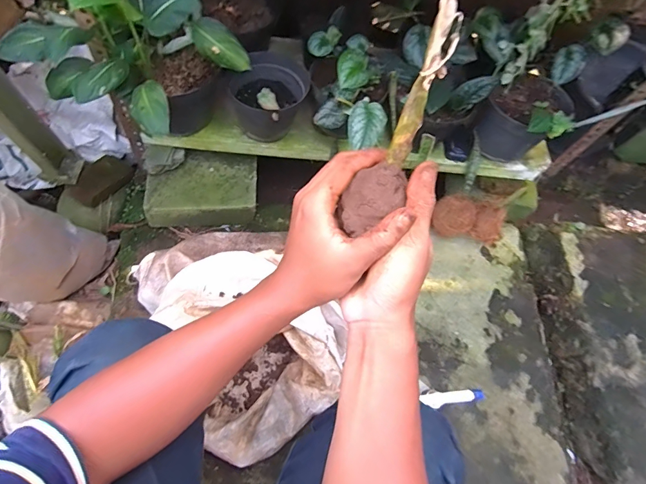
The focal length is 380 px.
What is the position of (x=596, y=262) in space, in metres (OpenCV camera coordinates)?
(0.690, 0.054, 1.062)

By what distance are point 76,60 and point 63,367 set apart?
0.499 metres

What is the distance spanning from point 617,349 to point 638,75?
609 mm

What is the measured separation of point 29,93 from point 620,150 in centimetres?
170.9

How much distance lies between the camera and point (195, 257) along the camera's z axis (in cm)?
77.2

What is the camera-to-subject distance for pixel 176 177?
90.0cm

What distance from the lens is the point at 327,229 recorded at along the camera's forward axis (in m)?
0.310

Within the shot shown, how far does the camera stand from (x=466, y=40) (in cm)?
86.9

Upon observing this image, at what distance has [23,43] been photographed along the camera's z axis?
0.519m

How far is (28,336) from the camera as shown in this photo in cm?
72.2

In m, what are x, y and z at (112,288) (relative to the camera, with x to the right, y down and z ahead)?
(-0.494, 0.109, 0.842)

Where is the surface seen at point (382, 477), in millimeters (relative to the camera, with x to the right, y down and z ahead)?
(45, 185, 307)

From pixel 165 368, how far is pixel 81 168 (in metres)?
0.779

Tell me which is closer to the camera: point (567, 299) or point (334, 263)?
point (334, 263)

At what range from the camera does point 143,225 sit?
88.1 cm

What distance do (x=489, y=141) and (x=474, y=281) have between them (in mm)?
332

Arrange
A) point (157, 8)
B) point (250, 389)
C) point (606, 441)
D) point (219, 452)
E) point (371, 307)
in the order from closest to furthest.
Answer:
point (371, 307)
point (157, 8)
point (219, 452)
point (250, 389)
point (606, 441)

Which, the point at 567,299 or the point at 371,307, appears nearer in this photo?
the point at 371,307

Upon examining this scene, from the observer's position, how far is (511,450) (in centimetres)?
82.8

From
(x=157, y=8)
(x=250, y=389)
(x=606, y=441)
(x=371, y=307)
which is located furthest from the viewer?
(x=606, y=441)

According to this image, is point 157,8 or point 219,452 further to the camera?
point 219,452

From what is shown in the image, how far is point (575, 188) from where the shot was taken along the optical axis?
1.278 metres

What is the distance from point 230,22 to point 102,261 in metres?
0.655
